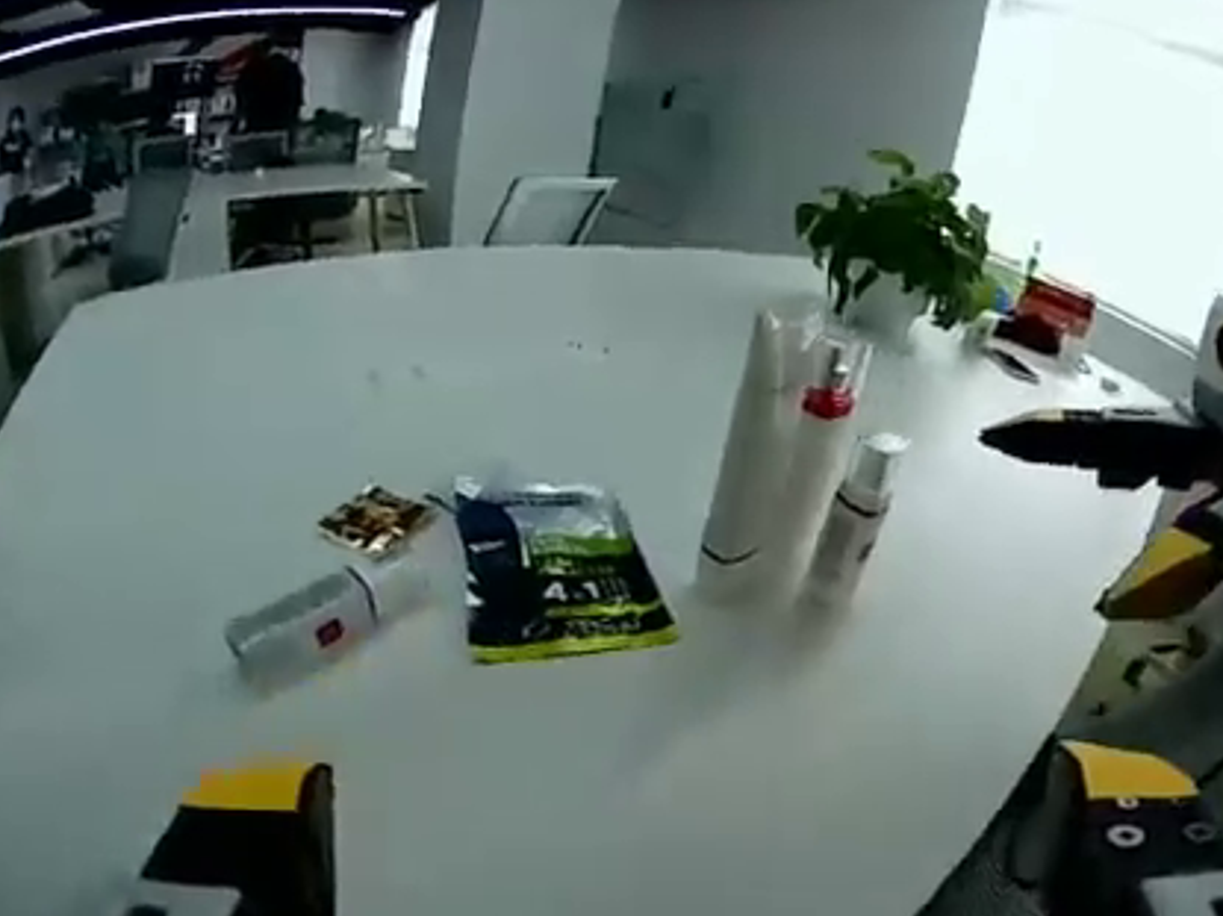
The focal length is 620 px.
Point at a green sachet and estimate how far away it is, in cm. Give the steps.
Location: (558, 569)
Endpoints: (466, 579), (644, 559)
Span in pixels = sqrt((644 - 466)^2 + (579 - 559)^2) = 179 px
Actual span: about 11.4 cm
Depth = focal length * actual span / span in pixels = 620 * 11.4 / 179 = 39.5 cm
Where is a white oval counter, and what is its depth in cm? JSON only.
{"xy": [172, 511], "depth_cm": 33.6}
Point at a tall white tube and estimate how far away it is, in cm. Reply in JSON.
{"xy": [752, 446], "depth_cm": 33.1}
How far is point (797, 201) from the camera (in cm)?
282.7
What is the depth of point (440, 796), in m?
0.23
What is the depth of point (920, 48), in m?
2.13
